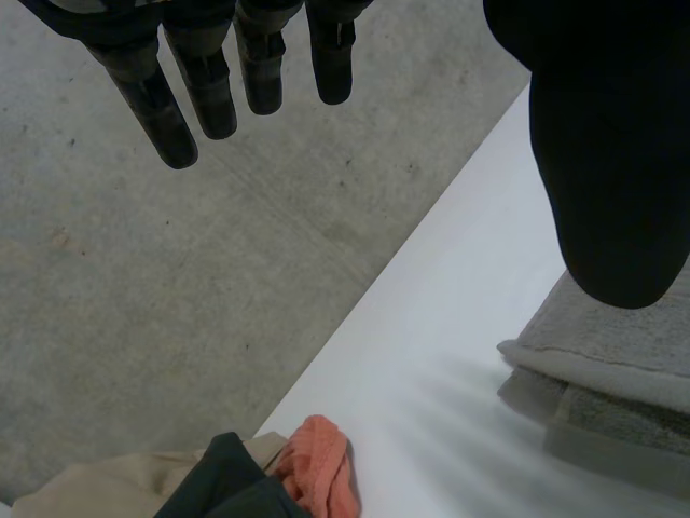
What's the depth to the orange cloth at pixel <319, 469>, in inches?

Maybe 14.1 in.

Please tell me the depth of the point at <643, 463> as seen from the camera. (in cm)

About 20.6 cm.

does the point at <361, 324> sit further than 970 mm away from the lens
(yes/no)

No.

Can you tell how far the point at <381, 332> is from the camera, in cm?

I'd say 55.6 cm.

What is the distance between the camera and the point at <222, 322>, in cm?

67.0 cm, roughly.

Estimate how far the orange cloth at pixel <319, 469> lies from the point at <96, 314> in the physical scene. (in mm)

It's about 443 mm.

